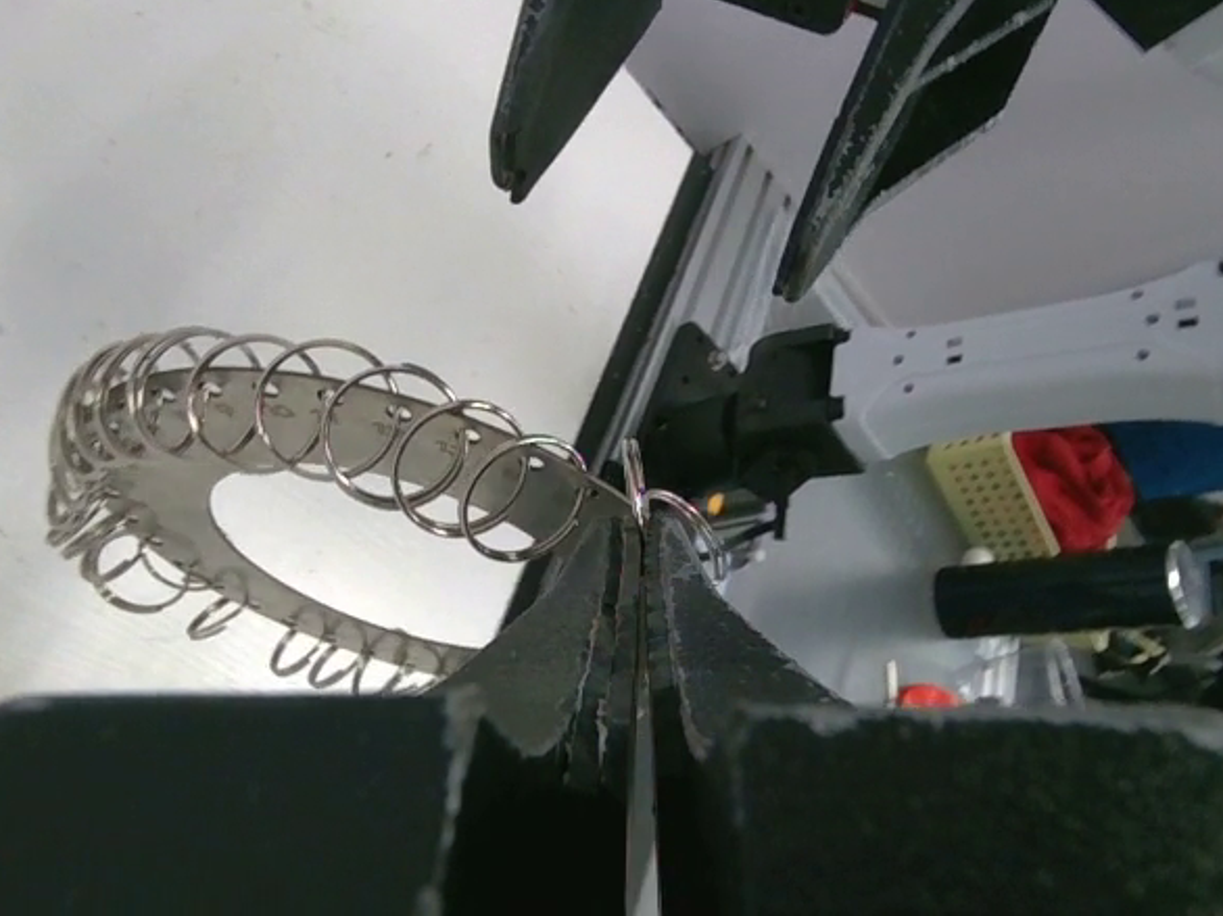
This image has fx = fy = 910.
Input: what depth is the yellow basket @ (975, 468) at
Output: Approximately 85.9 centimetres.
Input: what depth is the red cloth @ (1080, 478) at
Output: Approximately 97.5 centimetres.
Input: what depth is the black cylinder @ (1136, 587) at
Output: Approximately 73.3 centimetres.
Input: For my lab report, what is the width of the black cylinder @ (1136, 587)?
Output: 6.4 centimetres or so.
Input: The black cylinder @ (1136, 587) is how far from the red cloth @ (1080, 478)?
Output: Around 26.2 centimetres, point to point.
